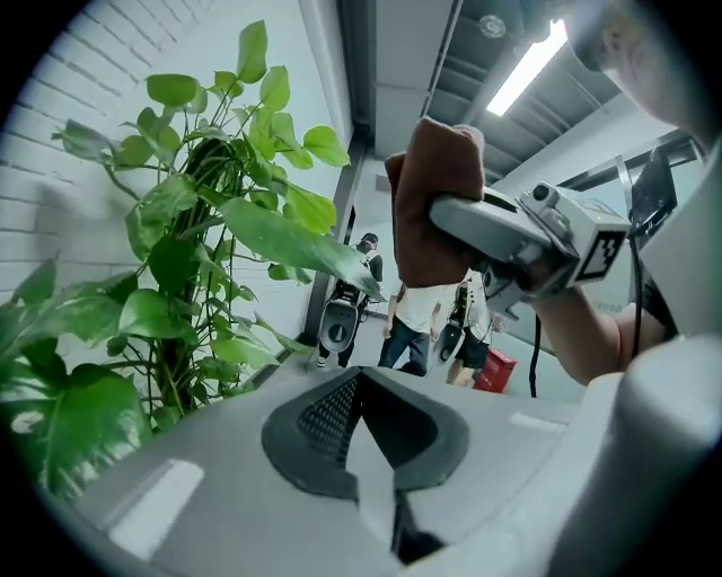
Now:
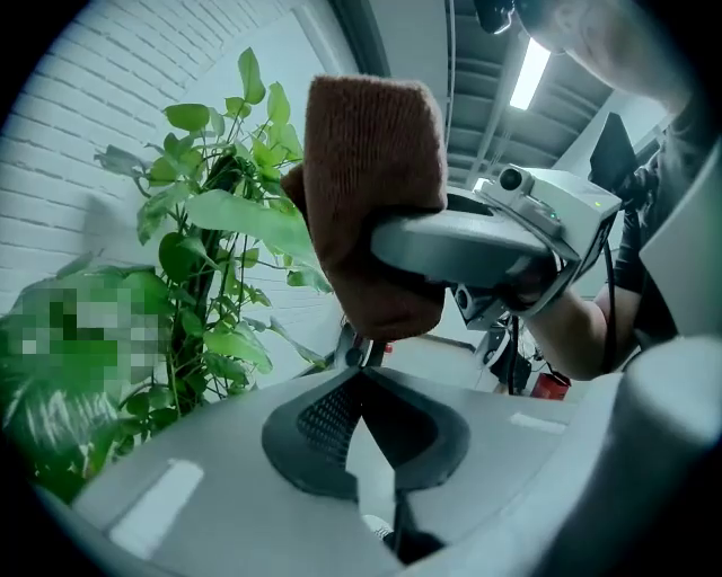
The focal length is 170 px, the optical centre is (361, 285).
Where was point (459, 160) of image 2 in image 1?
hidden
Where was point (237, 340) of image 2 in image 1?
[241, 344]
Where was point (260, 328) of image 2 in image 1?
[247, 325]
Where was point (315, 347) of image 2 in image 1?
[281, 334]
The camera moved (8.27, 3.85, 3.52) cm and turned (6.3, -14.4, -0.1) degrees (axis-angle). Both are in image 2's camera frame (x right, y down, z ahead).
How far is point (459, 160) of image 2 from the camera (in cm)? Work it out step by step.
In image 1: hidden, so can't triangulate
Estimated depth ≈ 201.6 cm
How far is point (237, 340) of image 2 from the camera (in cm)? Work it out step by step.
In image 1: (241, 344)
Lens distortion: too large to triangulate
Estimated depth ≈ 25.6 cm
